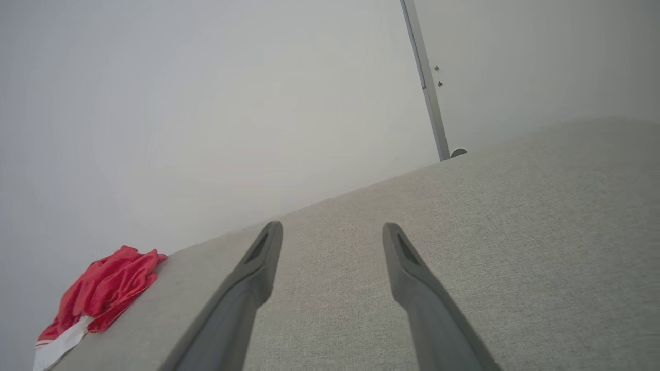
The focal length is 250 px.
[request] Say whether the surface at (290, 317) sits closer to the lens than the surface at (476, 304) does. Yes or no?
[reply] No
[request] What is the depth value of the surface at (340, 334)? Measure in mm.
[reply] 232 mm
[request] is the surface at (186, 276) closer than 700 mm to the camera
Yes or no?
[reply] Yes
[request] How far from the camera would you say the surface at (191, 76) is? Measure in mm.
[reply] 601 mm
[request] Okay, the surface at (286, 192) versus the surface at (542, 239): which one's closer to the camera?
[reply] The surface at (542, 239)
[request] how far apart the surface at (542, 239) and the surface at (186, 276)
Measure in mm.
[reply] 522 mm
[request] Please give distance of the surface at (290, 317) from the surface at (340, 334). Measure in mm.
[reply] 64 mm
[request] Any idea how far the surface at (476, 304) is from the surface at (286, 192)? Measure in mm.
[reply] 577 mm
